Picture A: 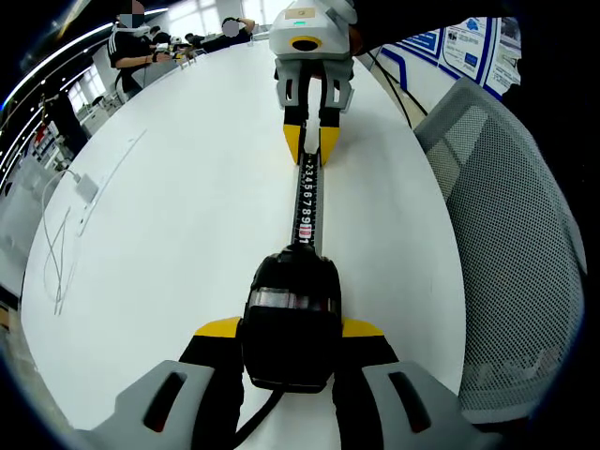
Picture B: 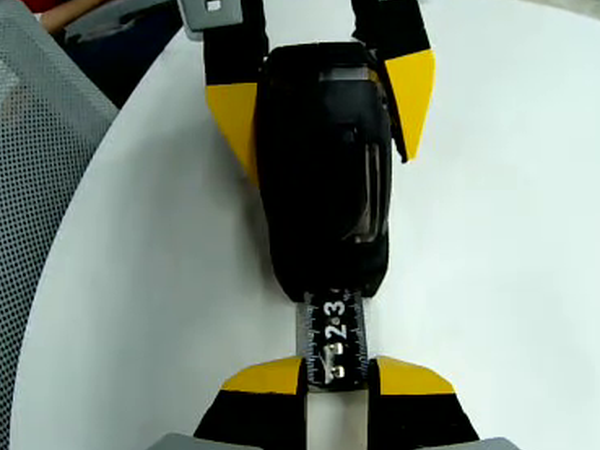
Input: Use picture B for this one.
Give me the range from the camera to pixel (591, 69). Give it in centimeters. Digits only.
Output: 24.2
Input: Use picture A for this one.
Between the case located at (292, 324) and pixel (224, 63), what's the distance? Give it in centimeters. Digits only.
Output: 94.3
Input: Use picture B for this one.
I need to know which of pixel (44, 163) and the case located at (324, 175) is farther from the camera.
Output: pixel (44, 163)
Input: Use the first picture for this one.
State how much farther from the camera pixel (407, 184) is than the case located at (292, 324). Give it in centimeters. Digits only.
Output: 14.7
